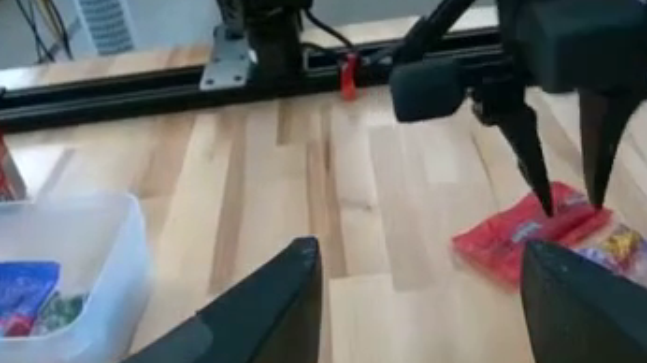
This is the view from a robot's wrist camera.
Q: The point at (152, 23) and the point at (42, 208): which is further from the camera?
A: The point at (152, 23).
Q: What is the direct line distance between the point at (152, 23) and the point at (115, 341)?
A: Approximately 120.1 inches.
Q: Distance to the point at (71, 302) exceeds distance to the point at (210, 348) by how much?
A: Approximately 14.2 inches.
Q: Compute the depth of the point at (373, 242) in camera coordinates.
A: Approximately 17.9 inches.
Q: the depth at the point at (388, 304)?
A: Approximately 15.9 inches.
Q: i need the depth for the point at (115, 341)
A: Approximately 15.2 inches.
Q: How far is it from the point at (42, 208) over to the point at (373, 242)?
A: Approximately 9.5 inches.
